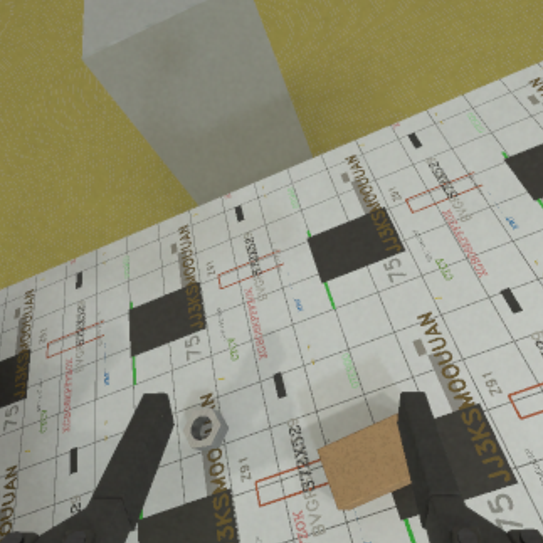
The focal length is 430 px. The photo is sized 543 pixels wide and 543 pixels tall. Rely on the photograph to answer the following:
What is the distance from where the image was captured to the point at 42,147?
2173 millimetres

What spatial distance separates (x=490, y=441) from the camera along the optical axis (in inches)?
9.56

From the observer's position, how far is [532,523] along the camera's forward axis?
0.708 feet

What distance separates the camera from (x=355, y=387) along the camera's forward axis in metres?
0.289

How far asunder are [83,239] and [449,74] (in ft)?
4.868

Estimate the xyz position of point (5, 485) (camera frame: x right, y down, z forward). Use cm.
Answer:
(-20.8, 17.0, 35.4)

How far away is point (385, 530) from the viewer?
0.241 m

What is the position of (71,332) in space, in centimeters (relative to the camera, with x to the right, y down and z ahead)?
(-18.1, 5.6, 41.2)

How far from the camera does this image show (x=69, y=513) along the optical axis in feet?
1.054

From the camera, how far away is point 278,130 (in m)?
1.178

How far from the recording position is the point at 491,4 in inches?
62.38

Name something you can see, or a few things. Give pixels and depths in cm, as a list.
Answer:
- nut [197, 424]: 31.2 cm
- box [365, 464]: 23.3 cm
